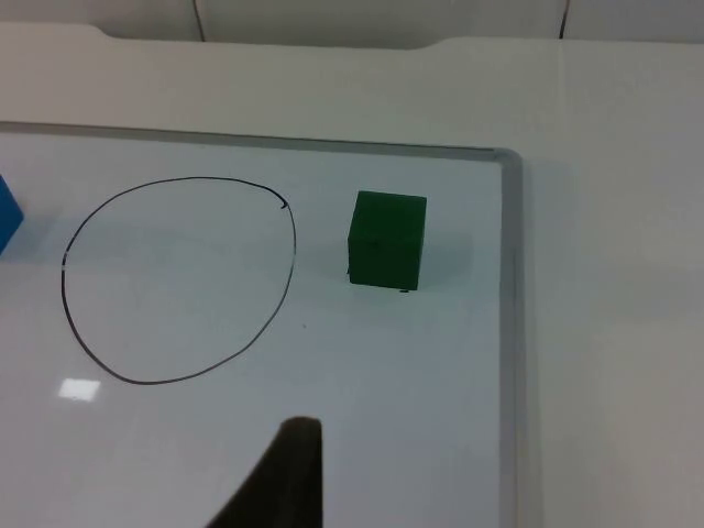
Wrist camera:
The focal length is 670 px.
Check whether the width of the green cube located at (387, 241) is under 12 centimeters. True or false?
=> true
